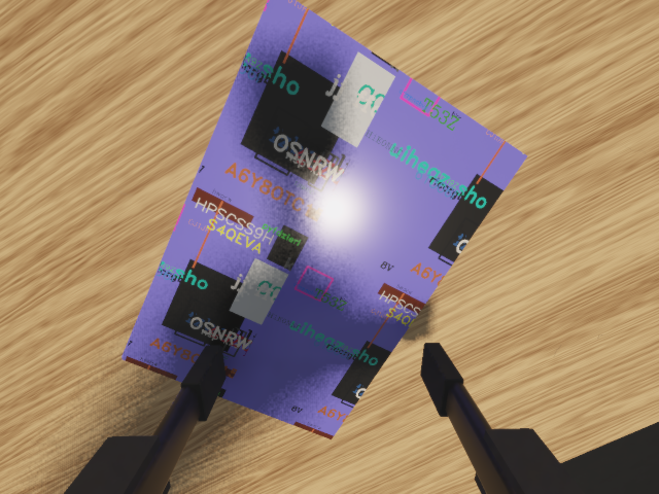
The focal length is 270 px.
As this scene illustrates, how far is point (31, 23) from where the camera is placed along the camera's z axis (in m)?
0.12

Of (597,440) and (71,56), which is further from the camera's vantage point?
(597,440)

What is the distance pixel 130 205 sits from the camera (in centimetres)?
14.8

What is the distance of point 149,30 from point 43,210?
0.11m

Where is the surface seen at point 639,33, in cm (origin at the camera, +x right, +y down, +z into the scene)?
(15.7, -10.8, 13.6)

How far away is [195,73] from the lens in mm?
132

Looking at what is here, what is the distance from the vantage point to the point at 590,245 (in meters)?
0.17

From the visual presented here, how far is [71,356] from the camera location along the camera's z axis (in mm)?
172

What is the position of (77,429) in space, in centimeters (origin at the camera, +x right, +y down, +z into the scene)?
(-17.6, 12.7, 18.7)

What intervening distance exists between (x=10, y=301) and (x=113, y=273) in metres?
0.07

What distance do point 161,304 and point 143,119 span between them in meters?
0.10

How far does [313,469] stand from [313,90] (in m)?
0.26

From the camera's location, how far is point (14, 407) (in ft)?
0.59

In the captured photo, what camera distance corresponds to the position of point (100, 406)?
0.599 ft

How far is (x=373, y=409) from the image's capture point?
0.19 metres

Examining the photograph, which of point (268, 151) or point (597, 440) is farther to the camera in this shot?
point (597, 440)

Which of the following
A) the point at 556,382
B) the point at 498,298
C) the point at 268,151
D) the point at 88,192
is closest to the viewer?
the point at 268,151

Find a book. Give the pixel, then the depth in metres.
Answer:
(316, 223), 0.130 metres
